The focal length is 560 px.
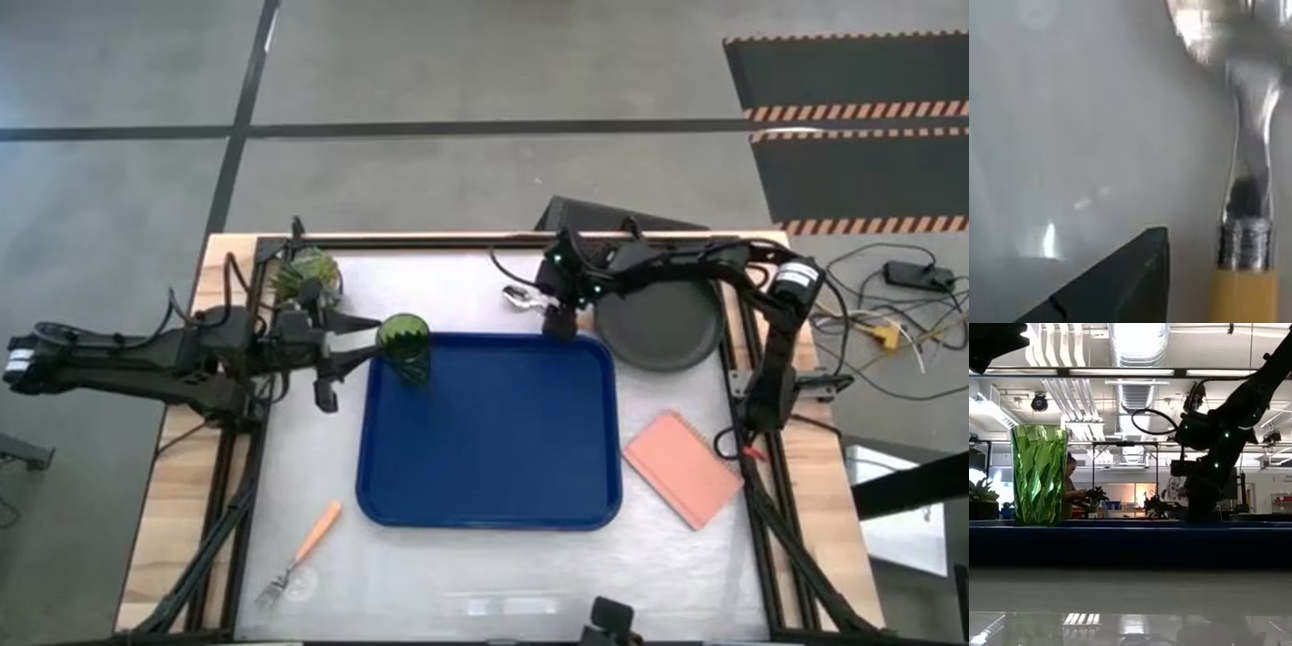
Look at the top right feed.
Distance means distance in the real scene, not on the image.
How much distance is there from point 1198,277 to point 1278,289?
18 millimetres

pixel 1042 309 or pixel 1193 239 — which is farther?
pixel 1193 239

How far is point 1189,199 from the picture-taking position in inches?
4.84

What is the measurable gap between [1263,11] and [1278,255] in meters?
0.053

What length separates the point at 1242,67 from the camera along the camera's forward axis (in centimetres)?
11.7

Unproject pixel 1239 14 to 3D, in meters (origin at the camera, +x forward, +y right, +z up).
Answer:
(0.115, 0.023, 0.031)

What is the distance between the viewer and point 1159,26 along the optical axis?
13.0 cm

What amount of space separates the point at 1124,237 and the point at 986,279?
0.102ft

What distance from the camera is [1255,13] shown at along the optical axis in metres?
0.114

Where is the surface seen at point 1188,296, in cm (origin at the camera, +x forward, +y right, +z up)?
(12.0, 1.3, -2.9)

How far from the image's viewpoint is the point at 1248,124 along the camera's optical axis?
11.7cm

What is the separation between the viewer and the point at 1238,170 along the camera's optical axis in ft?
0.381

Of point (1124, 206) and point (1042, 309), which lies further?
point (1124, 206)

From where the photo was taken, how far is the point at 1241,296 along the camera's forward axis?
0.361 feet

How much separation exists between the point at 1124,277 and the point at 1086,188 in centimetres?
4.8

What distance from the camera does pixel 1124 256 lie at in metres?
0.091

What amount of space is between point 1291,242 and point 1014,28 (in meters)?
0.080

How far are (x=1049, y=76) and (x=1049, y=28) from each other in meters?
0.011

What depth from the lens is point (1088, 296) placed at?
0.255 ft

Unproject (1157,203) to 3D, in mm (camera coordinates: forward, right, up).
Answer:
(125, 6, -9)
